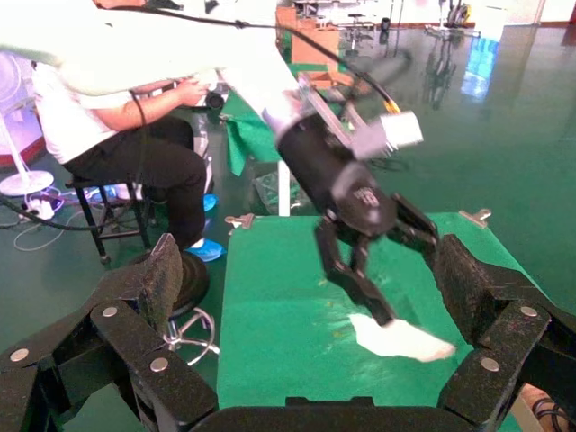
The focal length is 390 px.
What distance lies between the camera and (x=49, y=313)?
1.372 m

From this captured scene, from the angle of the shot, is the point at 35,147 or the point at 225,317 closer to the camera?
the point at 225,317

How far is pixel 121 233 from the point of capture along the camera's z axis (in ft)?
5.565

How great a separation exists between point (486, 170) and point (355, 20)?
2.579m

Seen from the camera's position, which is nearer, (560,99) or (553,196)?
(553,196)

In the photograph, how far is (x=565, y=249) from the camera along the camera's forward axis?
61.80 inches

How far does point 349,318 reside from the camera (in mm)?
667

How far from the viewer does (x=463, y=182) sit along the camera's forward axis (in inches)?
78.79

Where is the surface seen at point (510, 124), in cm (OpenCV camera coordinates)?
(146.2, -60.0, 259.8)

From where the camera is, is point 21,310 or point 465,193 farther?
point 465,193

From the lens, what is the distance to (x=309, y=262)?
78.9 centimetres

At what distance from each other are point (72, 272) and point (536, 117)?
2.960 metres

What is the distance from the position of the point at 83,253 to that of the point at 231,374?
4.390ft

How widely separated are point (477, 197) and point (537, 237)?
333mm

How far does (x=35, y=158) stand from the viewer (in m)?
2.338

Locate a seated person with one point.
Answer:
[130,135]

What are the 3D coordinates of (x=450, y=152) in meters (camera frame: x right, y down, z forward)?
(0.933, -0.365, 2.276)

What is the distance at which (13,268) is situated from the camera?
1.573m
